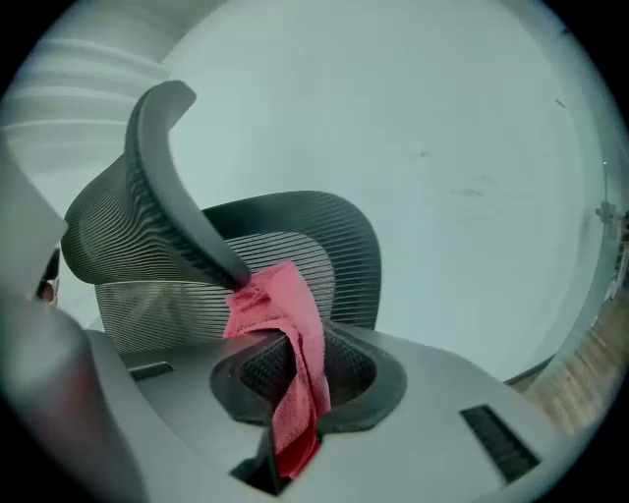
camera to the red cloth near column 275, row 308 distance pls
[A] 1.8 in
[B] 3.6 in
B
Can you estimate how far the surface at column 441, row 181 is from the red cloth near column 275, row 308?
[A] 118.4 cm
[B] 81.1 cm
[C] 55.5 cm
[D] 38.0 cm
D
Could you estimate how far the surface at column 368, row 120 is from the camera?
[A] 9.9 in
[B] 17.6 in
A
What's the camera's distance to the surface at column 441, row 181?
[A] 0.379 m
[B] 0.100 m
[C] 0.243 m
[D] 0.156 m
C
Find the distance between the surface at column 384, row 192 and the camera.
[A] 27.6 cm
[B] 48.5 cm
A
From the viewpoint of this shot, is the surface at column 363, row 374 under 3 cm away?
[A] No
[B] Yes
A
